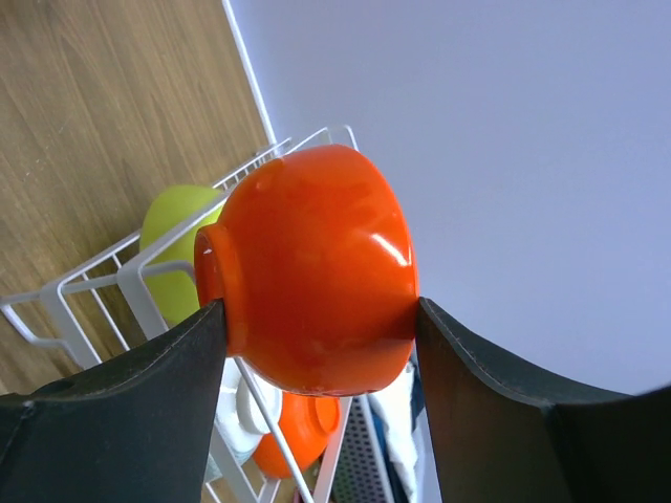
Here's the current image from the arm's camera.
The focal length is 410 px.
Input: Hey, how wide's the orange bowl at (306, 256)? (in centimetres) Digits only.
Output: 7.8
